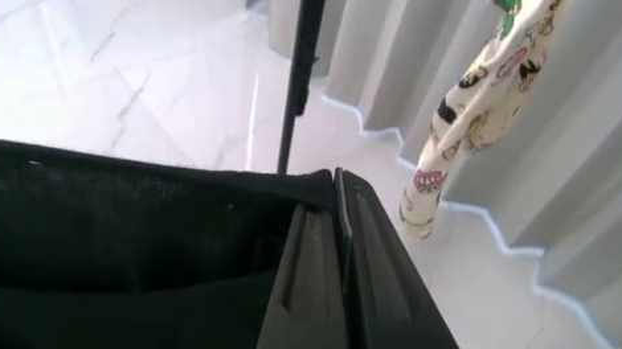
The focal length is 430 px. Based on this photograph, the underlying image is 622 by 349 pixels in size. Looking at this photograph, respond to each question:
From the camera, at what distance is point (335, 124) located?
1.563 meters

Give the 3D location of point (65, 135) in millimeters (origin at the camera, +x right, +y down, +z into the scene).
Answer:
(-780, -124, 1334)

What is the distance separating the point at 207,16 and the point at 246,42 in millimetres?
250

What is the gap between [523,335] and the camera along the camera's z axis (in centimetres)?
113.4

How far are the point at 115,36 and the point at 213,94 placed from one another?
52.7 centimetres

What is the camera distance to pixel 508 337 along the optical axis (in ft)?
3.700

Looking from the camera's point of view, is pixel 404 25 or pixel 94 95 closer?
pixel 404 25

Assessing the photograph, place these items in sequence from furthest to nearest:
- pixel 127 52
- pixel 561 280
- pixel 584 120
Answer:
pixel 127 52
pixel 561 280
pixel 584 120

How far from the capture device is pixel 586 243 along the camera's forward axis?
3.379 ft

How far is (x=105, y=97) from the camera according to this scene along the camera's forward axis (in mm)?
1488

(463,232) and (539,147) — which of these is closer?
(539,147)

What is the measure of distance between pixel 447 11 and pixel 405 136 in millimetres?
430

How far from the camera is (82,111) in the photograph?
1421mm

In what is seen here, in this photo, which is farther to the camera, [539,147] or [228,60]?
[228,60]

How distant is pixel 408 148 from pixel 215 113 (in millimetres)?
684

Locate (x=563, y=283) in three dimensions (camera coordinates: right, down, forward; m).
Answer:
(0.665, 0.289, 1.123)

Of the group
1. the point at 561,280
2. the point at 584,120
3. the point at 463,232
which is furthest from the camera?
the point at 463,232

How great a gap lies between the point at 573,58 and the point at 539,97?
11.5 cm

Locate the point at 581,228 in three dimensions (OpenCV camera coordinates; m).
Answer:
(0.665, 0.132, 1.055)

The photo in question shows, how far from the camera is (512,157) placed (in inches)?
45.03

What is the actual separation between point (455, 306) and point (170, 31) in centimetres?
151.2

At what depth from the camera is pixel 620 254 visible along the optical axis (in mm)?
983

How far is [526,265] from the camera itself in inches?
49.16
